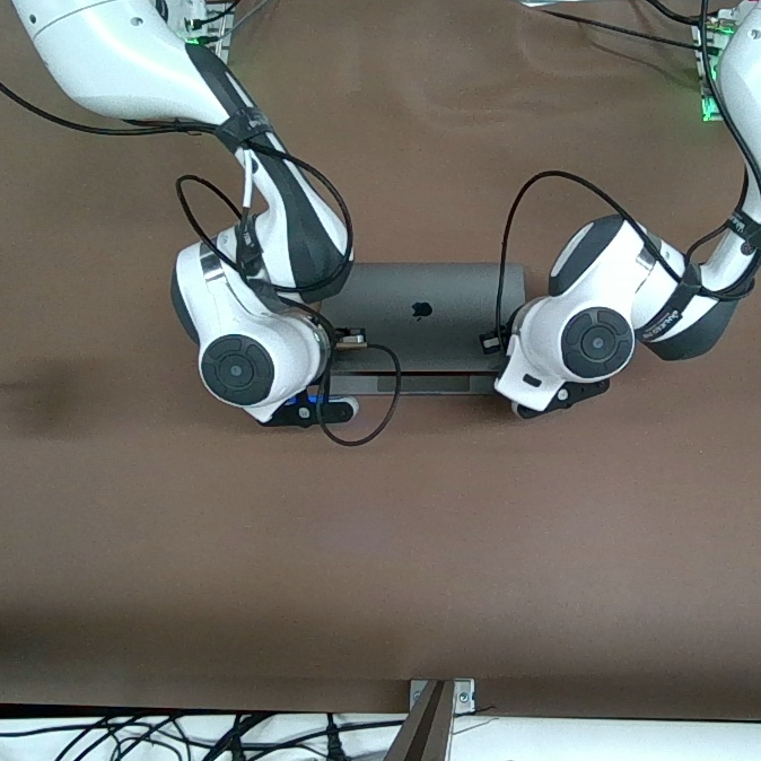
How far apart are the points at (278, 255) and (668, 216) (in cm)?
72.6
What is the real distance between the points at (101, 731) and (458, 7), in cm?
125.1
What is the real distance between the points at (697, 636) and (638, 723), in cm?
13.6
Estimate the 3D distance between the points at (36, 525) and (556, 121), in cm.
101.2
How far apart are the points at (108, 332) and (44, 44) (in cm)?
57.4
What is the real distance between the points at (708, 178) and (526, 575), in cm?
70.1
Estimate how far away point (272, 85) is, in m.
1.27
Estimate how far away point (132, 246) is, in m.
1.17
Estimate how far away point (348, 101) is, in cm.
125.7
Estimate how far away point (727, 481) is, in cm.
105.3
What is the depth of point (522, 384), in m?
0.83
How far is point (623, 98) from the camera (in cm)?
125.4
